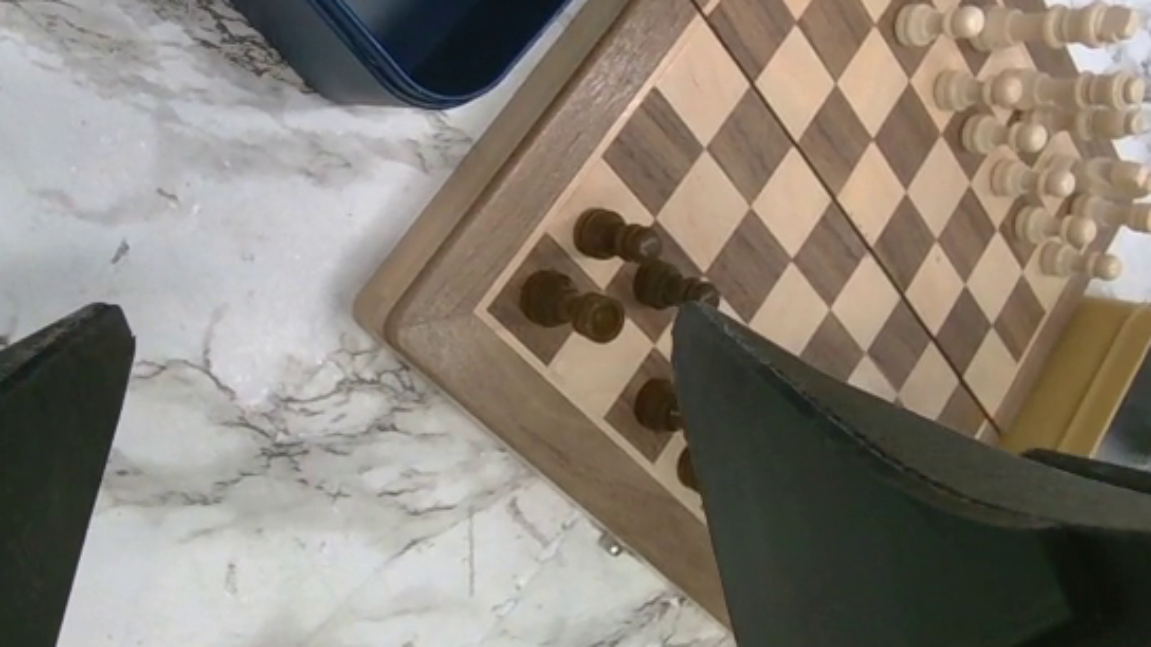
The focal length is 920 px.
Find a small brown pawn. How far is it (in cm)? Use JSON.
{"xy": [654, 297], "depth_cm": 28.9}
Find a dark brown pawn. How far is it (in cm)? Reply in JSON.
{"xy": [561, 307], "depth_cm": 26.2}
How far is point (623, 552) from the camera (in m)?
0.34
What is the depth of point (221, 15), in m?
0.25
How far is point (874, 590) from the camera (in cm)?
8.1
